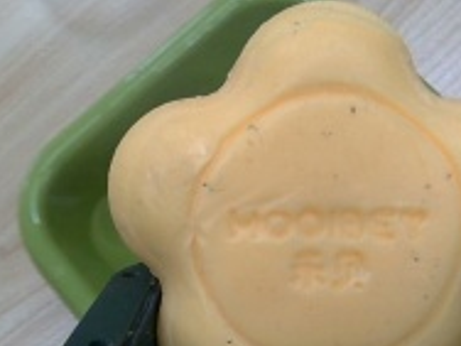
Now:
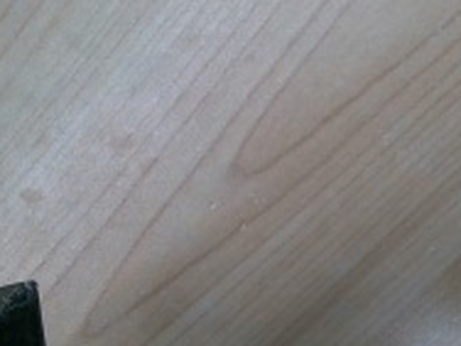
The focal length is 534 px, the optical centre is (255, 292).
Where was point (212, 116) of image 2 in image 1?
out of view
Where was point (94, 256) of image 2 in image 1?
out of view
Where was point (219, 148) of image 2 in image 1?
out of view
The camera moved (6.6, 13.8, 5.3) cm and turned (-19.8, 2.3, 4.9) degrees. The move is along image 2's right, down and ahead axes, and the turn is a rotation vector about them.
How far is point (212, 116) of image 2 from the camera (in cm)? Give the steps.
Same point in image 1: out of view, so can't triangulate
Depth by eye ≈ 11.2 cm
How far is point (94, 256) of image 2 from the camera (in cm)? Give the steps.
Same point in image 1: out of view, so can't triangulate
Depth by eye ≈ 12.0 cm
